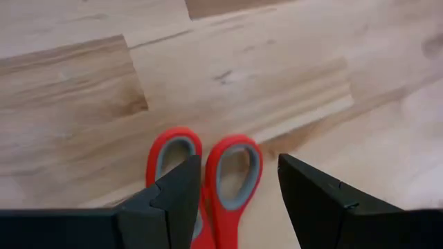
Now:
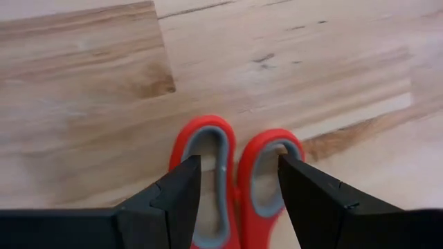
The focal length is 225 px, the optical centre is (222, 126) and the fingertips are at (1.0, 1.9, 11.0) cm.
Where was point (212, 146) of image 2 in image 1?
[180, 154]
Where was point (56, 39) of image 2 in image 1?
[39, 72]
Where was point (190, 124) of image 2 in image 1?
[162, 136]
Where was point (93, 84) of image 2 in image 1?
[76, 108]
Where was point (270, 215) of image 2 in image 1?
[237, 208]
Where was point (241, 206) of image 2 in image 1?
[211, 202]
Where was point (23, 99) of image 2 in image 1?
[14, 125]
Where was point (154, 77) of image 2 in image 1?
[128, 98]
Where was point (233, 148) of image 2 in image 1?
[200, 153]
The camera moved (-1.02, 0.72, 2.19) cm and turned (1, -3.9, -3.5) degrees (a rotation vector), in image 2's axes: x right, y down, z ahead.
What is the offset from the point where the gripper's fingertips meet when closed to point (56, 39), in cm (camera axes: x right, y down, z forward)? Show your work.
Same point in image 1: (39, 72)
Lens distortion: small
Corrected for the turn = (39, 72) rotated by (-1, 3.9, 3.5) degrees = (67, 69)
Disparity in y = 69 - 39 = 30 px
Pixels from centre = 69 - 126 = -57 px
Depth = (focal length · move down - pixels from centre · move ahead) / disparity = (225 · 0.72 - (-57) · 2.19) / 30 = (162 - (-124.83)) / 30 = 286.83 / 30 = 9.6 cm
Right of the camera ≈ -7.2 cm
Down from the camera ≈ -3.8 cm
From the fingertips = (right, down, depth) - fingertips = (-7.2, -3.8, 9.6) - (1.0, 1.9, 11.0) = (-8.2, -5.7, -1.4) cm
Would closing now pinch that exact spot? no
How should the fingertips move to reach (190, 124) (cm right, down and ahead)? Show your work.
Same point in image 1: (162, 136)
Lens distortion: small, but the shift is too small to rely on once the turn is undone
Depth by eye ≈ 10.8 cm
Right of the camera = (x - centre x) · depth / focal length = (190 - 222) · 10.8 / 225 = -1.5 cm
Down from the camera = (y - centre y) · depth / focal length = (124 - 126) · 10.8 / 225 = -0.1 cm
From the fingertips = (right, down, depth) - fingertips = (-1.5, -0.1, 10.8) - (1.0, 1.9, 11.0) = (-2.5, -2.0, -0.2) cm
Would closing now pinch that exact spot? no
